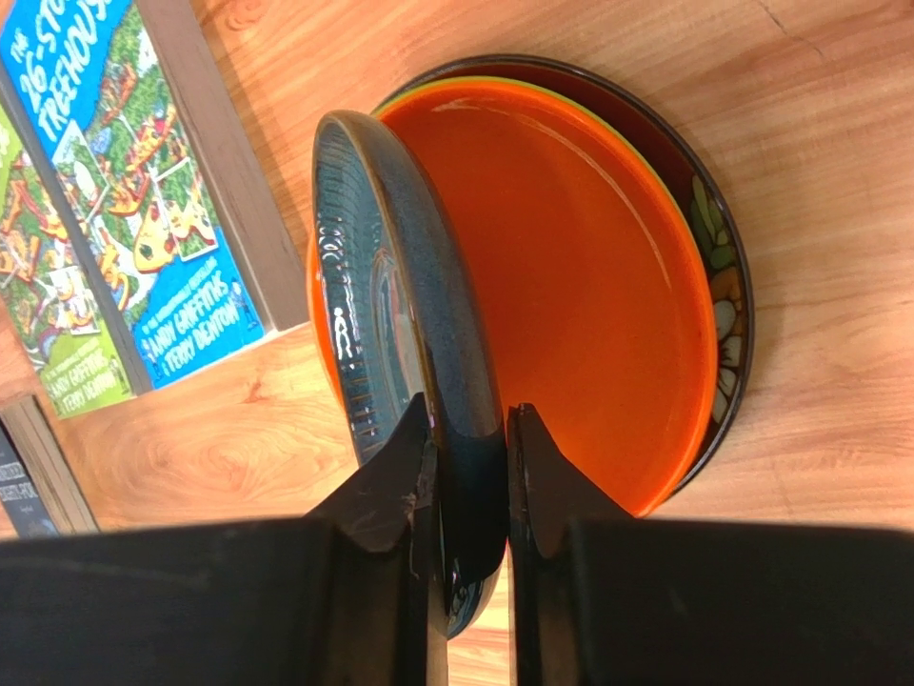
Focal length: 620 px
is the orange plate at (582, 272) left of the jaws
no
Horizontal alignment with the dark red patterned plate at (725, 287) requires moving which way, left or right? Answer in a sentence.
To grasp the dark red patterned plate at (725, 287), the jaws have to slide right.
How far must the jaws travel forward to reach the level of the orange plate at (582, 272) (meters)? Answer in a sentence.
Measured along the approach axis, the fingertips are short of the orange plate at (582, 272) by 0.04 meters.
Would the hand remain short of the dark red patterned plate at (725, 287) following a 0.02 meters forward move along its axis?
yes
